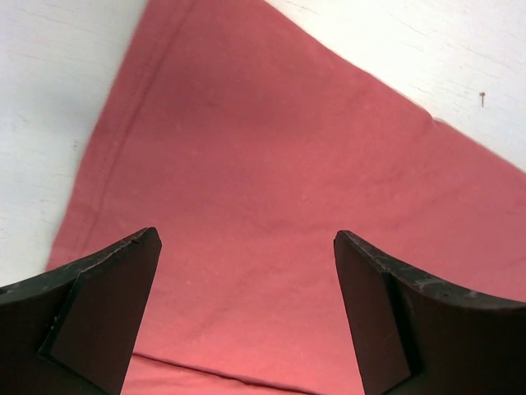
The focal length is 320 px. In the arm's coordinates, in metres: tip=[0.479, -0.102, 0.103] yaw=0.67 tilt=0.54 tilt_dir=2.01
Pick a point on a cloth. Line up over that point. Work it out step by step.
Cloth: at (242, 141)
Spot straight below the gripper: (234, 183)
Gap right in the picture ≈ 0.005 m
Gap up in the picture ≈ 0.029 m
Picture right, in the arm's axes = (cos(yaw), sin(yaw)) = (cos(0.67), sin(0.67)) = (0.784, 0.621)
Picture up, in the arm's axes = (-sin(yaw), cos(yaw)) = (-0.621, 0.784)
Move = gap right * picture right + gap up * picture up = 0.005 * (0.784, 0.621) + 0.029 * (-0.621, 0.784) = (-0.014, 0.026) m
New position = tip + move = (0.479, -0.102) + (-0.014, 0.026) = (0.465, -0.076) m
Distance to move = sqrt((-0.014)^2 + 0.026^2) = 0.030 m
Lined up before moving (within 0.02 m)? 0.030 >= 0.02, so no
